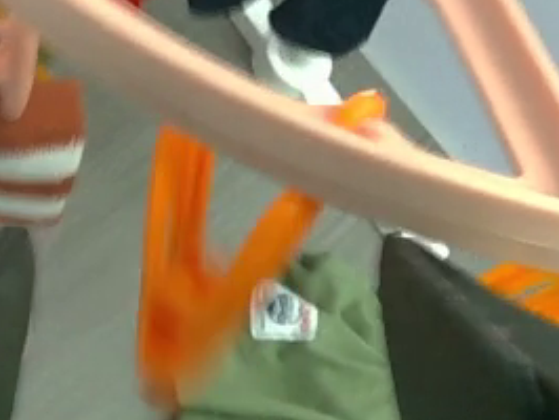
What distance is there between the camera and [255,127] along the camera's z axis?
12.5 centimetres

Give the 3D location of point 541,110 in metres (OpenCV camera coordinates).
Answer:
(0.043, -0.017, 0.140)

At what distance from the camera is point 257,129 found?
0.125m

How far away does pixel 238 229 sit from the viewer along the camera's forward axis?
0.581 meters

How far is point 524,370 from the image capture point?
0.088m

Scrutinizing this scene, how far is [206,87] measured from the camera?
124 mm

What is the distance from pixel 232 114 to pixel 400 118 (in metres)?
0.586

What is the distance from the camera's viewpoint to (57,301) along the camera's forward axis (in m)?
0.502

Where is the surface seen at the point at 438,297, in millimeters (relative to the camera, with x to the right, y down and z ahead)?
(21, 12, 114)

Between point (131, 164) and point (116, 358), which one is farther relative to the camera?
point (131, 164)

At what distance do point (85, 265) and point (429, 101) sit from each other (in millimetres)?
342

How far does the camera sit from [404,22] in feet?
2.310

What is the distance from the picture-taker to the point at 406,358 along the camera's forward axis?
0.131 metres

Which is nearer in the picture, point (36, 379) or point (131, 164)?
point (36, 379)

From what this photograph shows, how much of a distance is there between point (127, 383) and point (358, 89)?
1.041 feet

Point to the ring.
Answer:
(450, 211)

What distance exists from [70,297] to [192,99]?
15.94 inches
